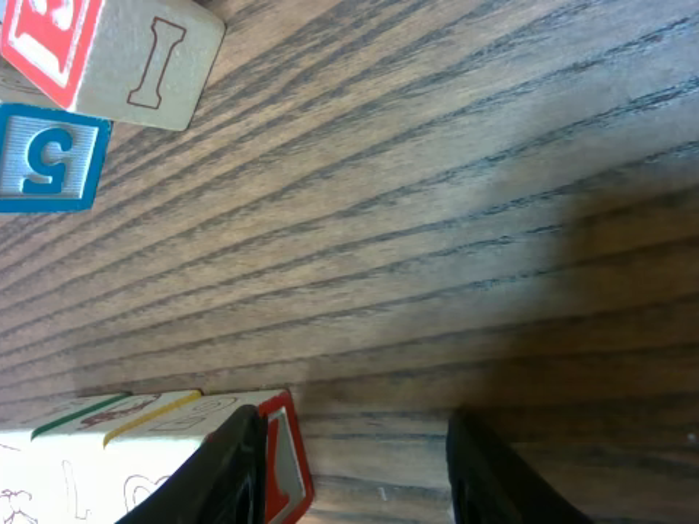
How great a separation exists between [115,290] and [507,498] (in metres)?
0.127

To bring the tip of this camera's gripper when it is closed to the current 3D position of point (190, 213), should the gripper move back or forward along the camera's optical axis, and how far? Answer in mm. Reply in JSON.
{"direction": "forward", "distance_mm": 33}

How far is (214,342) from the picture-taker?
0.128m

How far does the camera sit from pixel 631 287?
7.9 centimetres

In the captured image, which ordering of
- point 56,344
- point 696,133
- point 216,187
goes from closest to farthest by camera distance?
1. point 696,133
2. point 216,187
3. point 56,344

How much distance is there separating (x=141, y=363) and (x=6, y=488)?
0.046 m

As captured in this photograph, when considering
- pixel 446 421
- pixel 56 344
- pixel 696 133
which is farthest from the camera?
pixel 56 344

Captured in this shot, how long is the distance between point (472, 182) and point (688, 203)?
0.118ft

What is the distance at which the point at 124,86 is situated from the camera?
0.340 feet

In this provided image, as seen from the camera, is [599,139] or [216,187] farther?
[216,187]

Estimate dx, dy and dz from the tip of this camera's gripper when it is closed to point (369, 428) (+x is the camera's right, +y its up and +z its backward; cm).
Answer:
(0.0, -0.4, -1.3)

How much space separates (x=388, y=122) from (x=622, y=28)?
0.146 feet

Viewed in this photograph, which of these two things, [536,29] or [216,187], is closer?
[536,29]

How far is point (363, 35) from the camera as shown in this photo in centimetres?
9.8

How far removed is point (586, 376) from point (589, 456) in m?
0.015

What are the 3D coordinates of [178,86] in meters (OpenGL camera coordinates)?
(-0.041, 0.042, -0.114)

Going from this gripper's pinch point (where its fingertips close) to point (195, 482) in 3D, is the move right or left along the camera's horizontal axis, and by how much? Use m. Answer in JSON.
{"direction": "left", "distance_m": 0.026}

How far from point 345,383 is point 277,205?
0.045m

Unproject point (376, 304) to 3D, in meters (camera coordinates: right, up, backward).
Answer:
(0.006, -0.009, -0.104)

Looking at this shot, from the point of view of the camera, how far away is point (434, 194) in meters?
0.094

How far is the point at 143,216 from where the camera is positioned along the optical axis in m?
0.137

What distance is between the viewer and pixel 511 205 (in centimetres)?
8.7

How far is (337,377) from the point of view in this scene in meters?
0.111

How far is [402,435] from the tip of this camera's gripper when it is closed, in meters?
0.012

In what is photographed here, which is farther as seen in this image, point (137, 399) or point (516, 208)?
point (137, 399)

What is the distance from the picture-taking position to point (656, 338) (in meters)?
0.078

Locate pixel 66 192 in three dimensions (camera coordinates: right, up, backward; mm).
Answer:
(-81, 20, -138)
